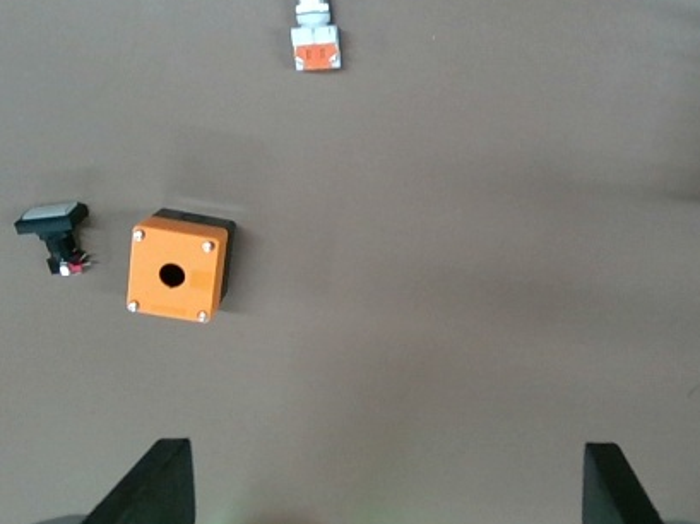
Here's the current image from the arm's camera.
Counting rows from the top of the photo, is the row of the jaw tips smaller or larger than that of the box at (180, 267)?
larger
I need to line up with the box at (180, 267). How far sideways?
20.1cm to the left
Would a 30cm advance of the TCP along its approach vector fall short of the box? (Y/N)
Y
